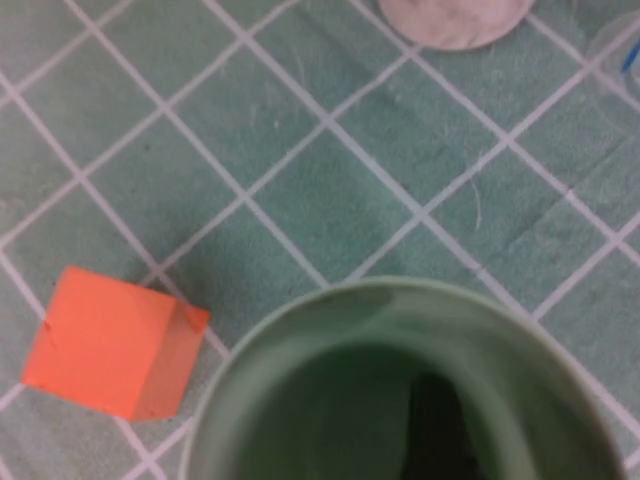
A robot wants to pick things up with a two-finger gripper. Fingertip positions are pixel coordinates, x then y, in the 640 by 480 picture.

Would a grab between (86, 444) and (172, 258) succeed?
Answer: Yes

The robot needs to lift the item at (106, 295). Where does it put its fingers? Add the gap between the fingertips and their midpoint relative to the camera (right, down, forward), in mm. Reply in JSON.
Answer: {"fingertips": [[23, 299], [249, 404]], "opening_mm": 88, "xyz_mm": [-60, 35, 204]}

